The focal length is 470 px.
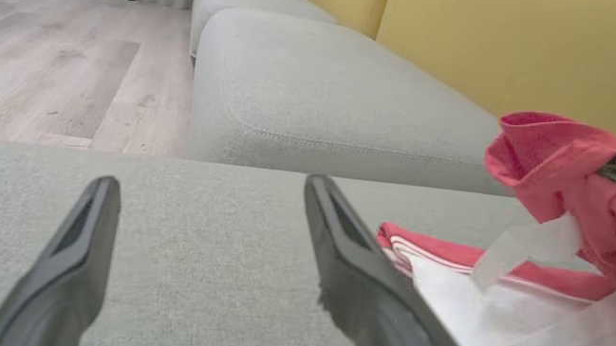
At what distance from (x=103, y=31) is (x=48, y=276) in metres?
2.526

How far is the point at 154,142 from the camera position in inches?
49.90

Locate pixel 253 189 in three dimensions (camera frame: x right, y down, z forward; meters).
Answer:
(-0.046, 0.014, 0.396)

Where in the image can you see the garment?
(561, 323)

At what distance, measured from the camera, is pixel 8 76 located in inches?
55.42

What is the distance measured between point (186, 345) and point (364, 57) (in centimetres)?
96.1

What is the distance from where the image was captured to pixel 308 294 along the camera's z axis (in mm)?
277

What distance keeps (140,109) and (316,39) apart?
2.102 ft

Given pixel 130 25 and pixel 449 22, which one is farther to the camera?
pixel 130 25

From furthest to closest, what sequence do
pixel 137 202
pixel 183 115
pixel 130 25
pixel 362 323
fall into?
1. pixel 130 25
2. pixel 183 115
3. pixel 137 202
4. pixel 362 323

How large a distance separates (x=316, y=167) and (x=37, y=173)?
0.391 meters

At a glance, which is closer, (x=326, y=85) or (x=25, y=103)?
(x=326, y=85)

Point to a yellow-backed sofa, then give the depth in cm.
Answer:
[551, 27], 93.1 cm

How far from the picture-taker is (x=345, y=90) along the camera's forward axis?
792 millimetres

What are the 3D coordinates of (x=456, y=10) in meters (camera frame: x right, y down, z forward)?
(0.363, -0.408, 1.235)

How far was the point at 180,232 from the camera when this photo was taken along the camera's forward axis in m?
0.298

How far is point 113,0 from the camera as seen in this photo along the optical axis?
10.274 ft

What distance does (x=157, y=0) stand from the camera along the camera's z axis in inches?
131.62

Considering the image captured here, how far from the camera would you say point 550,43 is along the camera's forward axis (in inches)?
36.39
